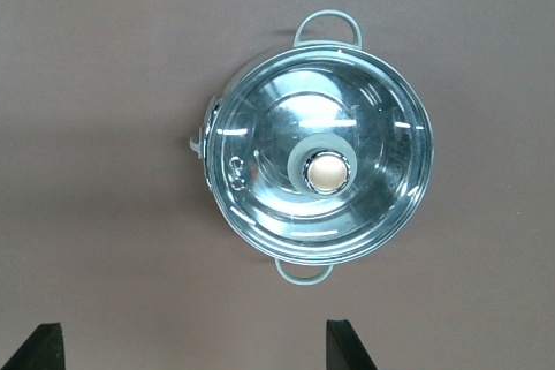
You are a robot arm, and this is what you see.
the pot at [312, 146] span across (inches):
9.6
